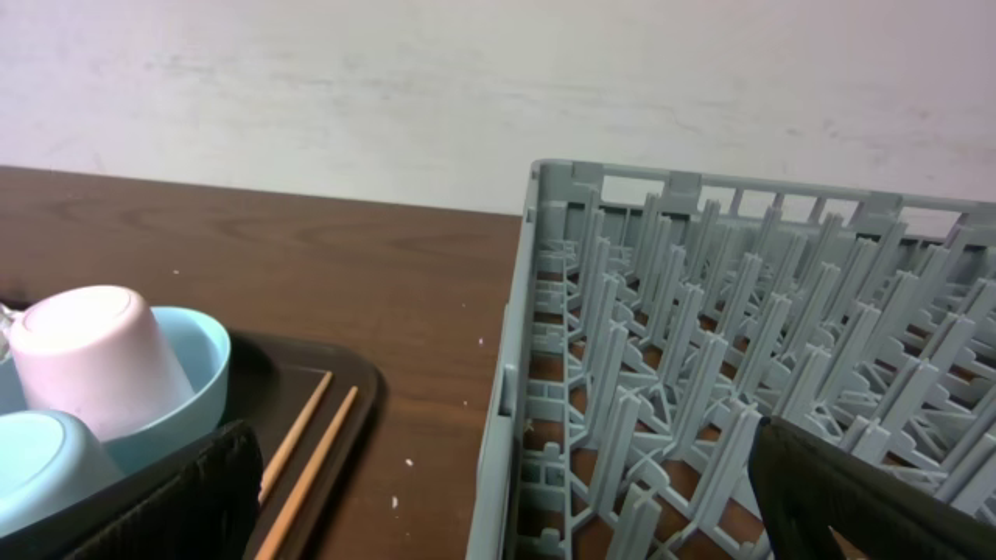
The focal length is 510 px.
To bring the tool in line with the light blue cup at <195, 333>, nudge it left.
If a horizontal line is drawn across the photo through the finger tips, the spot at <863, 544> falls below it.
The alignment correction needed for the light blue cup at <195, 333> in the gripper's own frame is 0.189 meters left and 0.092 meters down.
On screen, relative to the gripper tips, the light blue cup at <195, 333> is higher.
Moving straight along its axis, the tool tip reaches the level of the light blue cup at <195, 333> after 0.200 meters.
